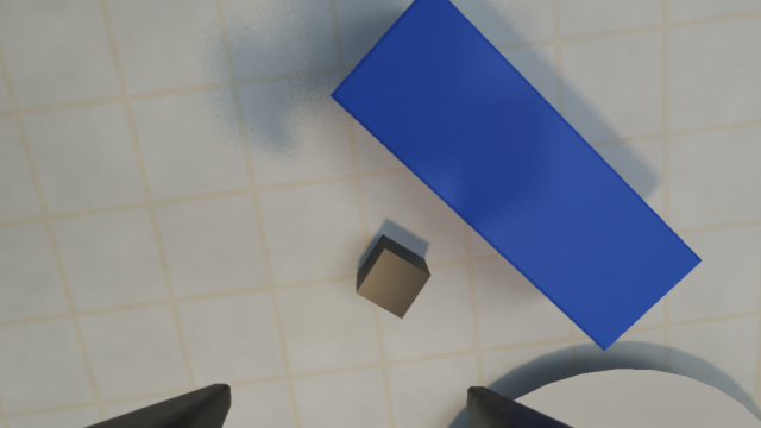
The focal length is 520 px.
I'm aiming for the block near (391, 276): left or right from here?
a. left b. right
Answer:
b.
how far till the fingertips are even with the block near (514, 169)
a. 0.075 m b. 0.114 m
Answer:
a.
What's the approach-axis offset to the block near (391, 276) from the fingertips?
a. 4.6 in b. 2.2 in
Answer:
a.
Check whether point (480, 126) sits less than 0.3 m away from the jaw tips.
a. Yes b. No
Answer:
a.
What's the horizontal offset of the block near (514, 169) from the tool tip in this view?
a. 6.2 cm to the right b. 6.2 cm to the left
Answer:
a.
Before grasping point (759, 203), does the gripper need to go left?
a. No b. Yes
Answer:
a.
